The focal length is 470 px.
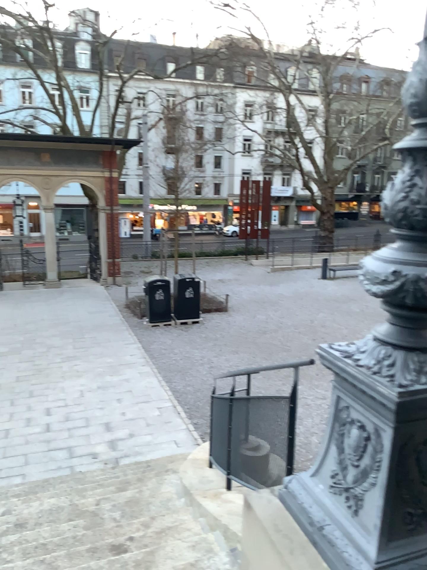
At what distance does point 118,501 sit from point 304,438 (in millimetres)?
2035

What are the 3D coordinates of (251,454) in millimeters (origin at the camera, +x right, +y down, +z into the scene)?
(263, 1190, 3188)

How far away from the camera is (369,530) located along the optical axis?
5.38ft

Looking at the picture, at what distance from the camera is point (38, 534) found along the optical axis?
3340mm

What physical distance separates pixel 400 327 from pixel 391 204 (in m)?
0.44

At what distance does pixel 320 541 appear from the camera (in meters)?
1.81

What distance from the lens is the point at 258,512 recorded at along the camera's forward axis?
6.82 feet

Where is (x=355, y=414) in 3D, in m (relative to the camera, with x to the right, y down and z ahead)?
(0.54, 0.51, 1.76)

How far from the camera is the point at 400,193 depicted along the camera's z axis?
1.59m

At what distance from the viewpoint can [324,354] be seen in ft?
6.25

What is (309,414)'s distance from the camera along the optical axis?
11.3ft

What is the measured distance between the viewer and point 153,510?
3.67 metres

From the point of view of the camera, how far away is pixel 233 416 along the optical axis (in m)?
3.61

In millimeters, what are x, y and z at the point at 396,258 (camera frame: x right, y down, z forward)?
(615, -69, 1576)

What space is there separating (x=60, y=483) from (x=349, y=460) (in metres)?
4.06
